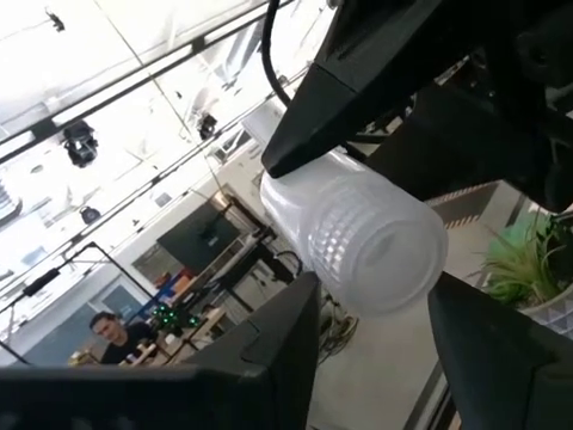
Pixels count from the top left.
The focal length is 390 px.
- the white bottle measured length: 2.0 in
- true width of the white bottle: 1.2 in
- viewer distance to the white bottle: 3.6 in
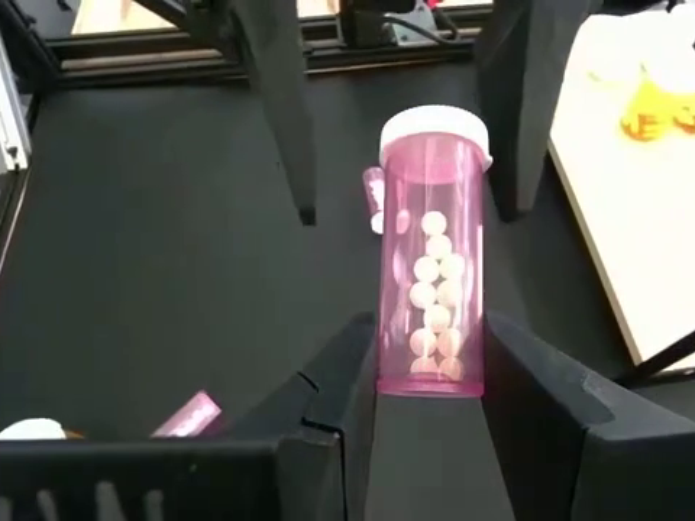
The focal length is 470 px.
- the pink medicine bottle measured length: 2.4 in
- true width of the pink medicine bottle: 0.8 in
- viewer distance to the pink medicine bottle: 4.1 in
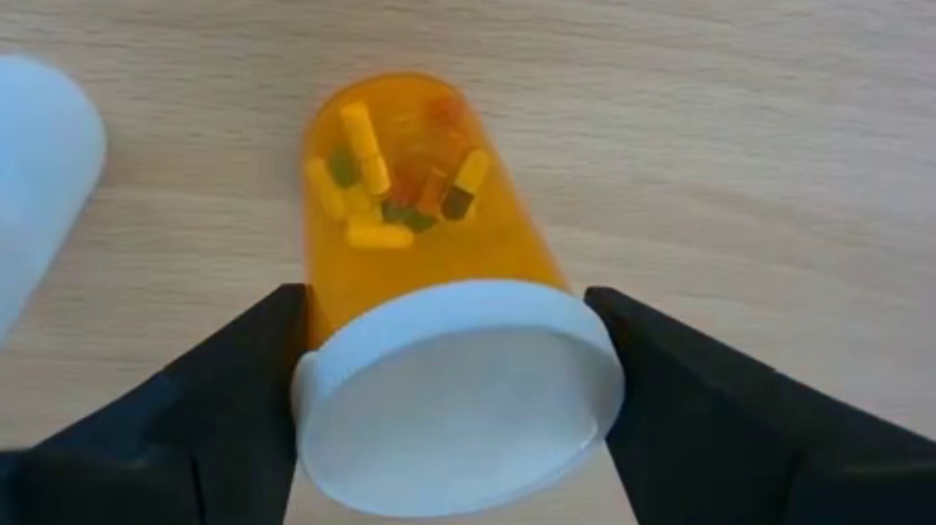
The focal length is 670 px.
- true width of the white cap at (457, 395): 1.6 in
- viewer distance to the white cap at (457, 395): 3.2 in
